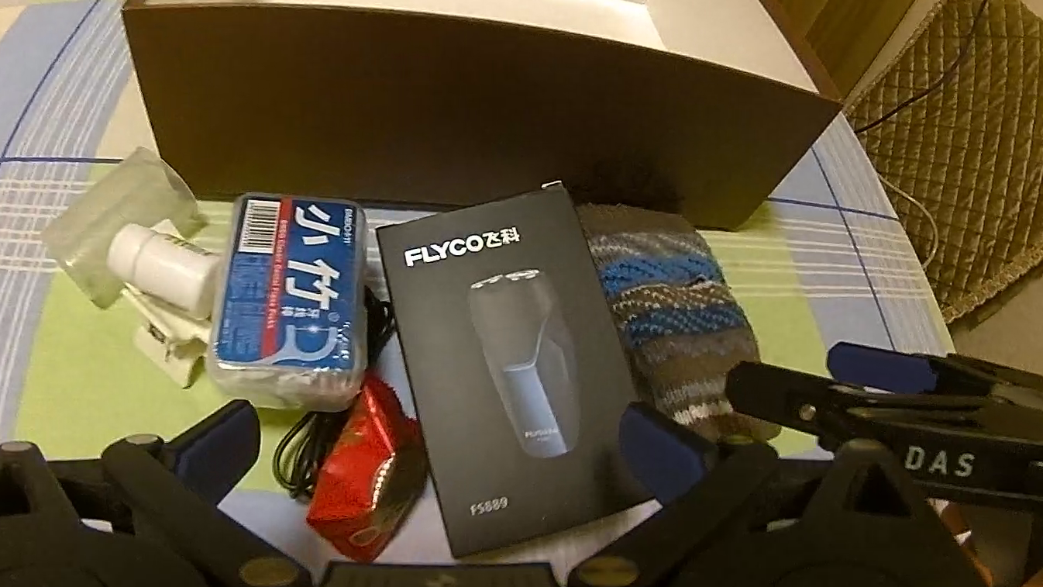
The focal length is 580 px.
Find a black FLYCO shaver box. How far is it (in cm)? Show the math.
Location: (514, 356)
Edge pixels: (413, 394), (620, 343)
Size in the image = sqrt((620 - 413)^2 + (394 - 343)^2) = 213 px
Actual size: about 7.6 cm
Distance from the camera = focal length * actual size / size in the image = 580 * 7.6 / 213 = 20.7 cm
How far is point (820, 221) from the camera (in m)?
0.354
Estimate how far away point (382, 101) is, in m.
0.238
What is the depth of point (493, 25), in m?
0.206
